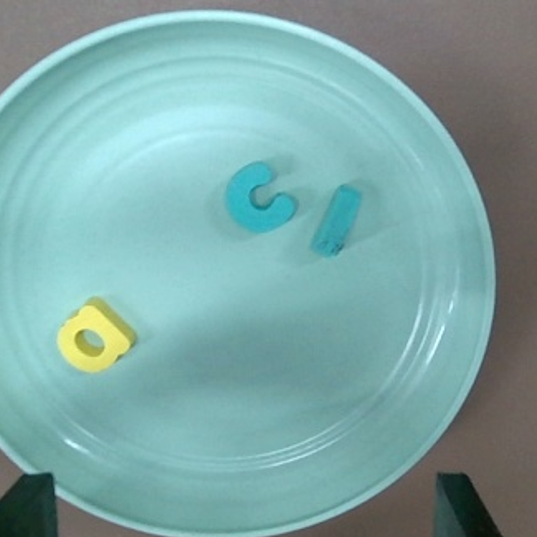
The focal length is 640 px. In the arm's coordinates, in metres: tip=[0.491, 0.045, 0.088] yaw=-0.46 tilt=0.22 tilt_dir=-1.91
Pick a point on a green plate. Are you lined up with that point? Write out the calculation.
Green plate: at (288, 379)
Spot straight below the gripper: (254, 332)
Offset right in the image: about 0.013 m
Offset up in the image: about -0.020 m
Image right, in the arm's axes = (cos(yaw), sin(yaw)) = (cos(-0.46), sin(-0.46)) = (0.896, -0.444)
Image up, in the arm's axes = (-sin(yaw), cos(yaw)) = (0.444, 0.896)
Move = offset right * image right + offset up * image up = 0.013 * (0.896, -0.444) + (-0.020) * (0.444, 0.896) = (0.003, -0.024) m
Goal = tip + move = (0.491, 0.045) + (0.003, -0.024) = (0.494, 0.021) m
Length of the move = sqrt(0.003^2 + (-0.024)^2) = 0.024 m
Lined up (within 0.02 m)? 0.024 >= 0.02, so no
